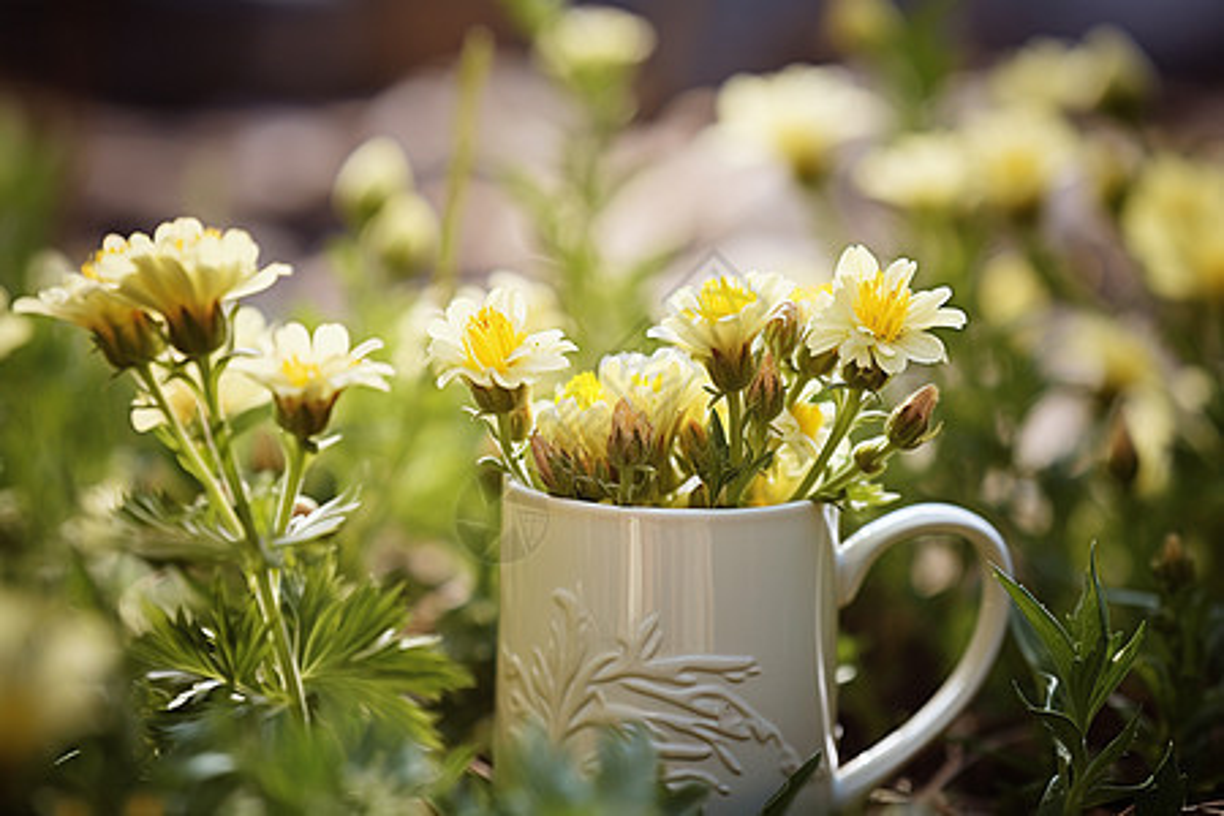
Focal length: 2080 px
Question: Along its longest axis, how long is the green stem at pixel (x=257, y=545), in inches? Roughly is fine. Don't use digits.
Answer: Four inches.

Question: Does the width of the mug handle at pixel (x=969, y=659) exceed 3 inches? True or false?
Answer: False.

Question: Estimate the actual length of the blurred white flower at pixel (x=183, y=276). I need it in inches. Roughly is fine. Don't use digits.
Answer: Two inches.

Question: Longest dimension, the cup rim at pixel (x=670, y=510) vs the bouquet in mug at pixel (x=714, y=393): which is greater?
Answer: The bouquet in mug.

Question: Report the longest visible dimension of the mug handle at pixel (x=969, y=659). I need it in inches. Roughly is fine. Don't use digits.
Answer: Three inches.

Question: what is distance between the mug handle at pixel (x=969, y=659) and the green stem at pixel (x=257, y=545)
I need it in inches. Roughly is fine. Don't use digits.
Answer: Seven inches.

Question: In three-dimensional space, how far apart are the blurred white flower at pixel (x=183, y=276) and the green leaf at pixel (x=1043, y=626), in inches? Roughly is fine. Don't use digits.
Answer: Nine inches.

